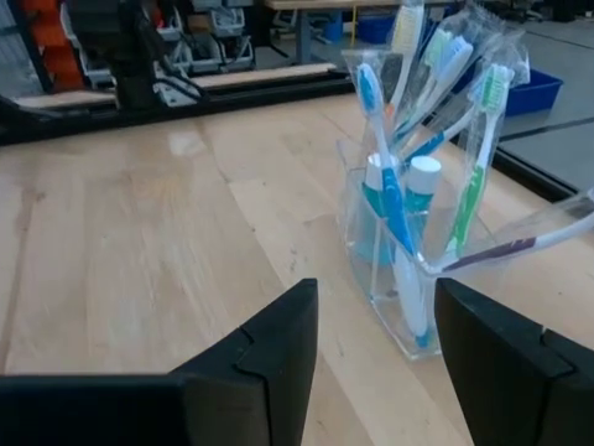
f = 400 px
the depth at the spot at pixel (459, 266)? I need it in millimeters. about 232 mm
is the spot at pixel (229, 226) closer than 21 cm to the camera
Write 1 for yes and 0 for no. 0
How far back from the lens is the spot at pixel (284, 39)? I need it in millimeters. about 3651 mm
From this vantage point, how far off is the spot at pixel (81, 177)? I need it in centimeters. about 47.5 cm
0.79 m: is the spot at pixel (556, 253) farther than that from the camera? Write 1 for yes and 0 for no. 0
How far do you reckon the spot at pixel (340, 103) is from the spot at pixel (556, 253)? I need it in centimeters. about 41.8 cm
